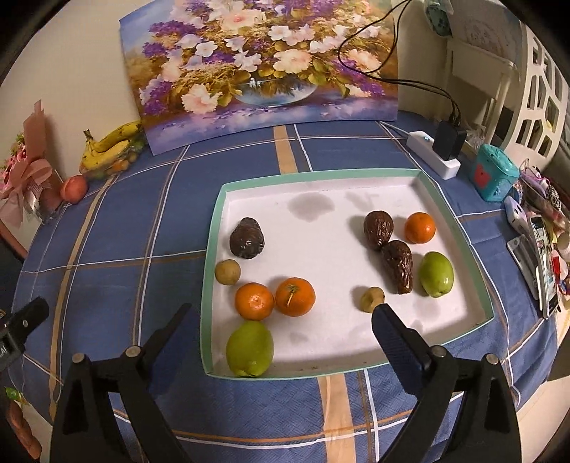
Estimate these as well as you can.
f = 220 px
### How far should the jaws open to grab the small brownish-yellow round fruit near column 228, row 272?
27 mm

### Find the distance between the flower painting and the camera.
318 mm

